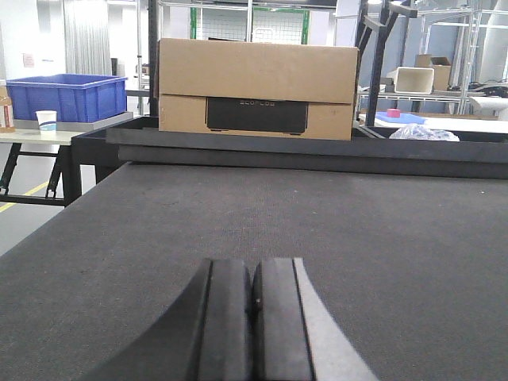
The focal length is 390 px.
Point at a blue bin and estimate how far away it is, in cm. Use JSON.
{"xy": [80, 97], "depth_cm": 135.4}
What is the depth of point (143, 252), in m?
0.502
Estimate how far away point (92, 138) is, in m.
1.005
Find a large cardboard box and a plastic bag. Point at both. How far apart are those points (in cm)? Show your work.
Large cardboard box: at (221, 86), depth: about 88.9 cm
Plastic bag: at (413, 131), depth: about 162.8 cm
Gap across the image: about 75.3 cm
Depth gap = 162.8 - 88.9 = 73.9 cm
Distance = sqrt(gap across the image^2 + depth gap^2) = sqrt(75.3^2 + 73.9^2) = 105.5 cm
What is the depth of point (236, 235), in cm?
55.9
